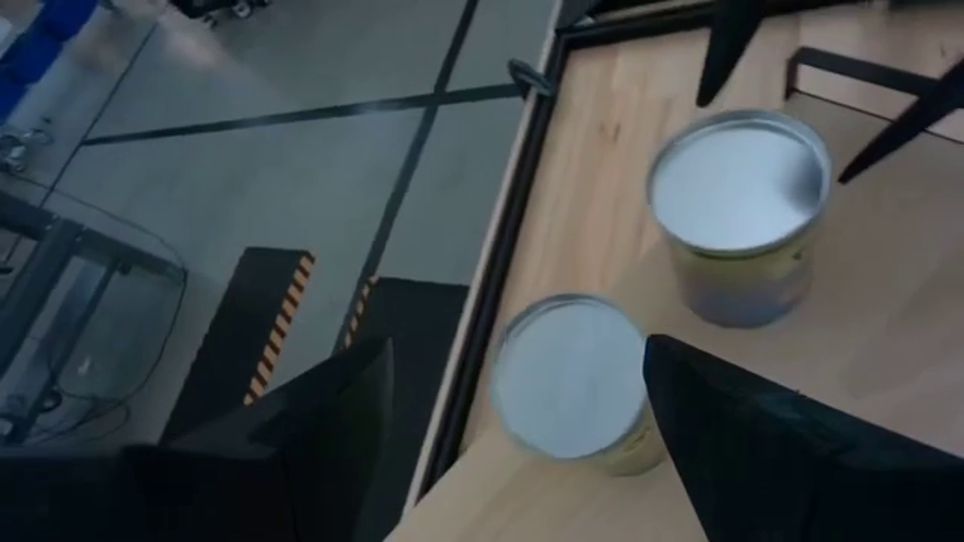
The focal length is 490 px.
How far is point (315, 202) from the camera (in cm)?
212.4
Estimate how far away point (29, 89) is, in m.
4.371
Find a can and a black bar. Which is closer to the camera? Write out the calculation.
Can: at (738, 182), depth ≈ 19.6 cm
Black bar: at (51, 356), depth ≈ 205.3 cm
Compare the depths: 19.6 < 205.3
Closer: can
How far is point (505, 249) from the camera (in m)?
0.519
